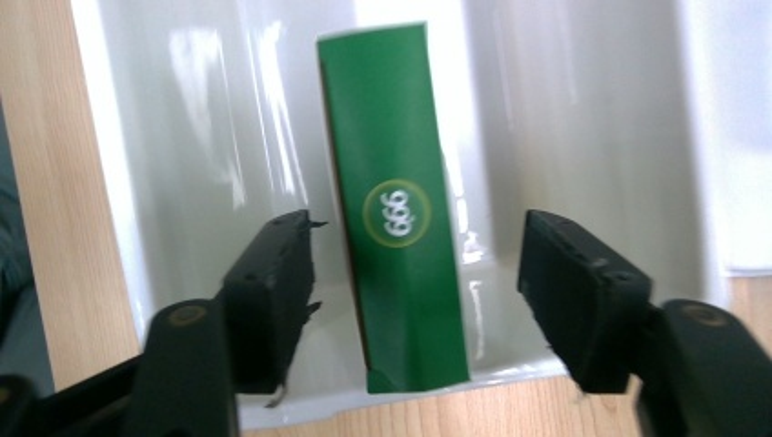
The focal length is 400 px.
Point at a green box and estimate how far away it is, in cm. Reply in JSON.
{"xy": [396, 230], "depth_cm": 7.8}
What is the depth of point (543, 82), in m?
0.23
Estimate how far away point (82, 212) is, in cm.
24.1
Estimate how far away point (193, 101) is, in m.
0.23
